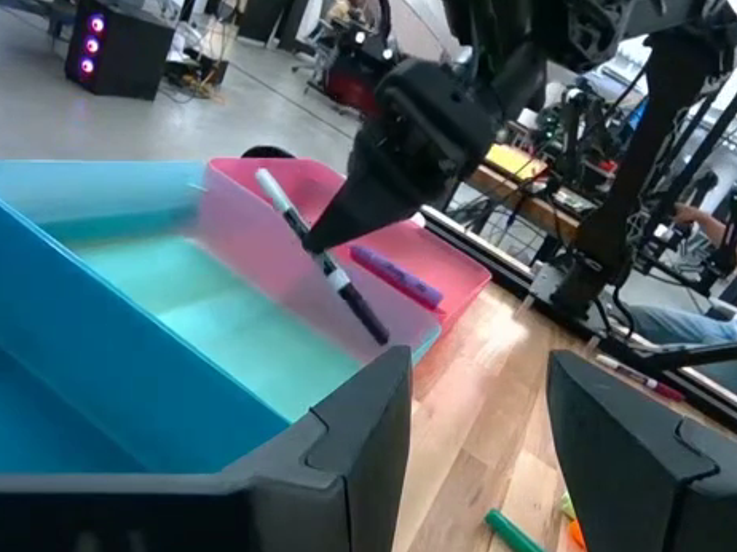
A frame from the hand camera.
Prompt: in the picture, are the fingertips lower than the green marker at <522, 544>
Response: Nope.

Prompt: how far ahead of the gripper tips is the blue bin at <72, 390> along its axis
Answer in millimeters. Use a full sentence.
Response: The forward offset of the blue bin at <72, 390> from the gripper's fingertips along the gripper's axis is 129 millimeters.

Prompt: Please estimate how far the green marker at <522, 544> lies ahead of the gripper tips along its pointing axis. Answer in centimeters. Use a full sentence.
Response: The along-axis distance from the fingertips to the green marker at <522, 544> works out to 15.0 centimeters.

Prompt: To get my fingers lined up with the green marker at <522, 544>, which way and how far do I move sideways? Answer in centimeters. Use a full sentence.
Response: I need to move sideways to line up with the green marker at <522, 544>, and the move is 4.0 centimeters right.

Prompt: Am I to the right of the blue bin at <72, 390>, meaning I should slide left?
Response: Yep

